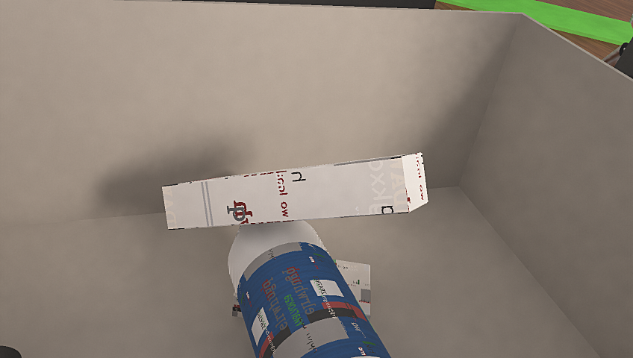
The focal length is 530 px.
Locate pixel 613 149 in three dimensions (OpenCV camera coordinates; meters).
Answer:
(0.246, -0.024, 0.440)

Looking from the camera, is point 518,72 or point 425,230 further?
point 425,230

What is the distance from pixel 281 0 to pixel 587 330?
1.455ft

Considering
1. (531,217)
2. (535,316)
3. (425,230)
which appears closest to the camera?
(535,316)

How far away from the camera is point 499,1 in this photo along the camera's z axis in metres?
1.35

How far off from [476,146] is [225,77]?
30.7 cm

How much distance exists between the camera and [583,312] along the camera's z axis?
48.3 centimetres

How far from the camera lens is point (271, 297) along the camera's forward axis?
33.7cm

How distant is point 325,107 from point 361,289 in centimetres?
18.1

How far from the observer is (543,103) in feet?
1.67

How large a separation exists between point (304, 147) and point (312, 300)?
24.8cm

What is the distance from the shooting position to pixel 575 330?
490mm

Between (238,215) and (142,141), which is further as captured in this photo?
(142,141)

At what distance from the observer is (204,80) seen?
47.0 cm

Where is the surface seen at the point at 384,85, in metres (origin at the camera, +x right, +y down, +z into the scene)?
(0.068, -0.094, 0.531)

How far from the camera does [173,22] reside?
43.0 cm

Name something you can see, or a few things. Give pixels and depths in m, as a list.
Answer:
- box (300, 193): 0.353 m
- bottle (297, 296): 0.329 m

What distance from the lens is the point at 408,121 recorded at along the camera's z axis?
569 mm
